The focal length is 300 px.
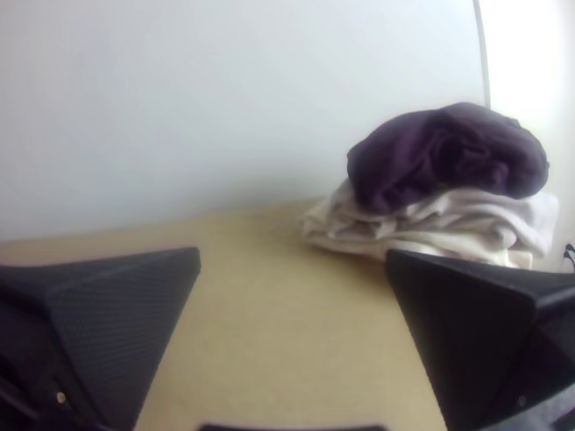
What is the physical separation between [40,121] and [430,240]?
910 millimetres

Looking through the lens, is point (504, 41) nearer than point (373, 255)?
No

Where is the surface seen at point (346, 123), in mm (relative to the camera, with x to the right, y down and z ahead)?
(131, -201, 634)

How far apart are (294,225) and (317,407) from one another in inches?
12.40

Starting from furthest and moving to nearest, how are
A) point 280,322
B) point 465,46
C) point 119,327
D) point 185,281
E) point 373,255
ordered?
point 465,46, point 373,255, point 280,322, point 185,281, point 119,327

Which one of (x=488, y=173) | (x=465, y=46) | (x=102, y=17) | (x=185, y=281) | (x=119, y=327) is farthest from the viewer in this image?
(x=465, y=46)

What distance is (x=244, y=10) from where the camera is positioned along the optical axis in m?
0.523

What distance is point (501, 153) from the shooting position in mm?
230

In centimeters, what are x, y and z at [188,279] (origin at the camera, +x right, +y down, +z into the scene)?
(-3.5, 2.3, 10.0)

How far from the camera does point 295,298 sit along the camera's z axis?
0.326m

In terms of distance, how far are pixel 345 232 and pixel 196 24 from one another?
1.753ft

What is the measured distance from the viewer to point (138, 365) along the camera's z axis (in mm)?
70

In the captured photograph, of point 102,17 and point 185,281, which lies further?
point 102,17

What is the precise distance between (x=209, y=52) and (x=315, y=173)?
36.1cm

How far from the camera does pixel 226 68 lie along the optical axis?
57.4 cm

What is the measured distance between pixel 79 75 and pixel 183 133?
33.0 cm

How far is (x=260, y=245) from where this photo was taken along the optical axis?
0.444m

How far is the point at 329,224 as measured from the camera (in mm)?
350

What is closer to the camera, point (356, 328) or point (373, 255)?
point (356, 328)

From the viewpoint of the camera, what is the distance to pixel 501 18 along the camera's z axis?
51.9 centimetres

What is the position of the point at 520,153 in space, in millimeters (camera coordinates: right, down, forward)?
(223, -52, 221)

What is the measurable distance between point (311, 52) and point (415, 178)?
0.434 m

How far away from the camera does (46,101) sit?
56.3 centimetres
